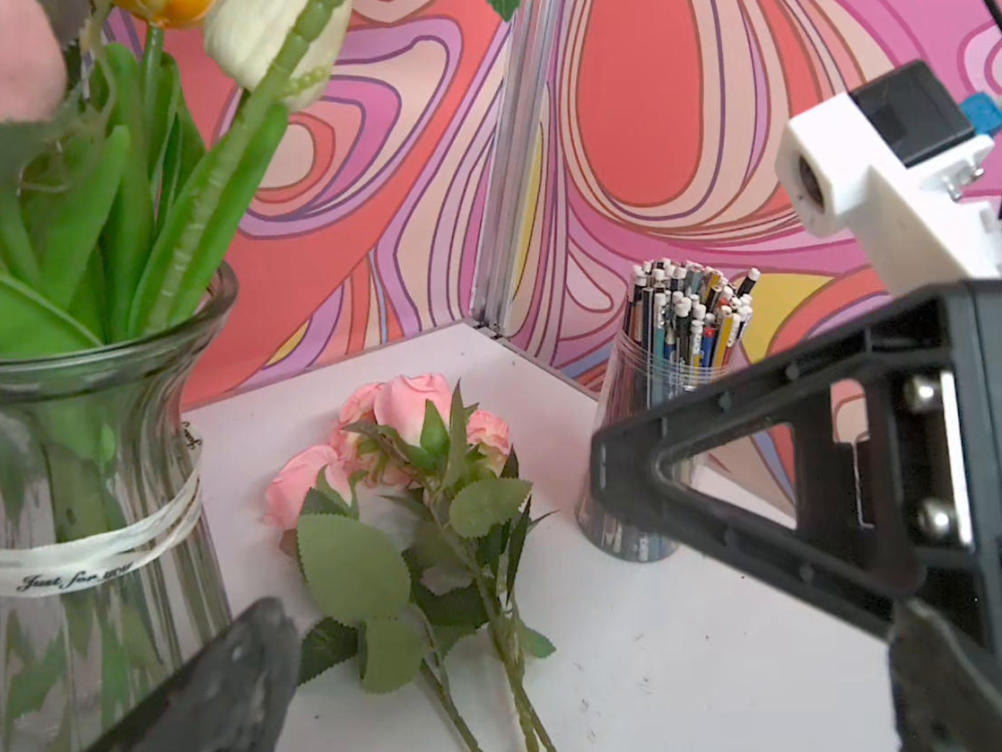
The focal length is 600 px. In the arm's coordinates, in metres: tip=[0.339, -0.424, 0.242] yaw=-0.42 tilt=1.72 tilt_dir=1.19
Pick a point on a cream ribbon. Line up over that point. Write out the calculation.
Cream ribbon: at (60, 564)
Where the gripper would land: below the picture
Error right in the picture ≈ -0.141 m
Error up in the picture ≈ 0.070 m
Picture right, in the arm's axes = (cos(yaw), sin(yaw)) = (cos(-0.42), sin(-0.42)) = (0.913, -0.408)
Picture up, in the arm's axes = (-sin(yaw), cos(yaw)) = (0.408, 0.913)
Move = error right × picture right + error up × picture up = -0.141 × (0.913, -0.408) + 0.070 × (0.408, 0.913) = (-0.100, 0.121) m
Goal = tip + move = (0.339, -0.424) + (-0.100, 0.121) = (0.239, -0.303) m
Distance to move = √((-0.100)² + 0.121²) = 0.157 m
Already lined up (within 0.02 m)? 0.157 ≥ 0.02, so no
